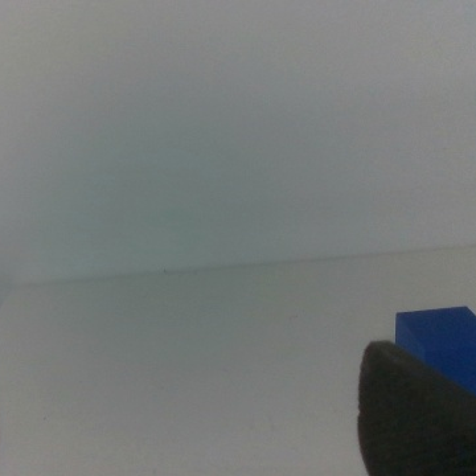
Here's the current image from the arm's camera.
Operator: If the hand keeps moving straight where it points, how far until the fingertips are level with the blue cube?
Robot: 23.8 cm
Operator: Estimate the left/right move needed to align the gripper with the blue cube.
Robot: Right 18.2 cm
